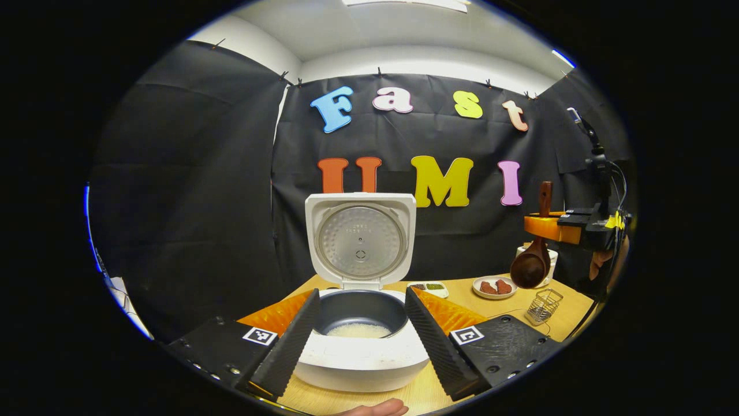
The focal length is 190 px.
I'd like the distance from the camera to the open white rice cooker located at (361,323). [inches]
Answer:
15.5in
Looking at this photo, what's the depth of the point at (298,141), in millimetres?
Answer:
902mm
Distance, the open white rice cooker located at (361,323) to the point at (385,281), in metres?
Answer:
0.148m
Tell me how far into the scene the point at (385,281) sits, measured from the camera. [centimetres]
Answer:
41.3cm
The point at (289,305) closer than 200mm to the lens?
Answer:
yes
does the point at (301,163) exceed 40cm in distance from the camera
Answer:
yes
